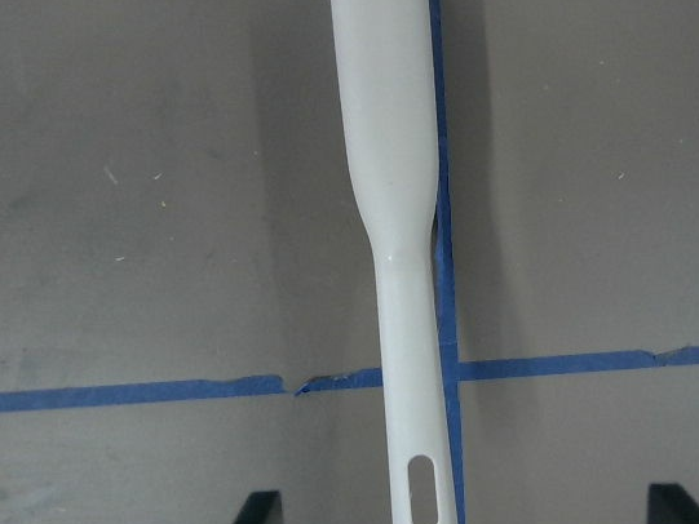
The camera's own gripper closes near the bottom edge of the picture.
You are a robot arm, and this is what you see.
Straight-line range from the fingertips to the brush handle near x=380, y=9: 0.184 m.
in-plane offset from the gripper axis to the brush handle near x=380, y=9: 0.027 m left, 0.158 m up.
